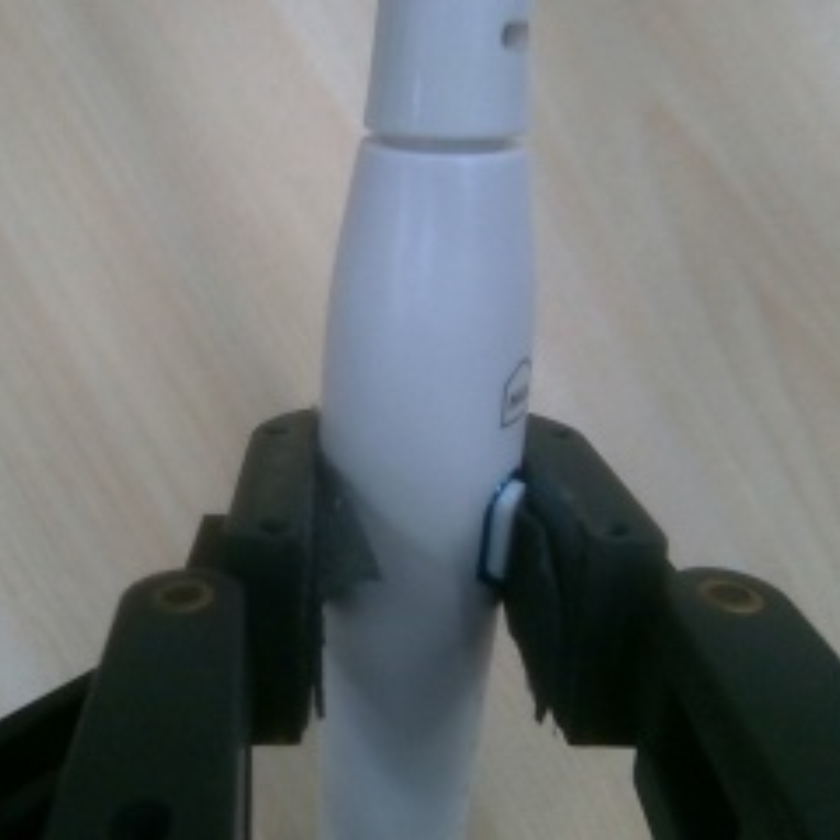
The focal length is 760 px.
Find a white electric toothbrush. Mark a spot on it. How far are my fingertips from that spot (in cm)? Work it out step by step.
Where the fingertips would meet: at (398, 464), depth: about 11.2 cm
White electric toothbrush: at (435, 267), depth: about 7.8 cm
Ahead = object depth - fingertip depth = 7.8 - 11.2 = -3.4 cm
Right of the fingertips: about 0.1 cm
Down from the fingertips: about -2.2 cm
Distance = sqrt(ahead^2 + right^2 + down^2) = sqrt((-3.4)^2 + 0.1^2 + (-2.2)^2) = 4.1 cm
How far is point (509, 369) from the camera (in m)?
0.083
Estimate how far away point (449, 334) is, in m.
0.079
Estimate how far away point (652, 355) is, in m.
0.179
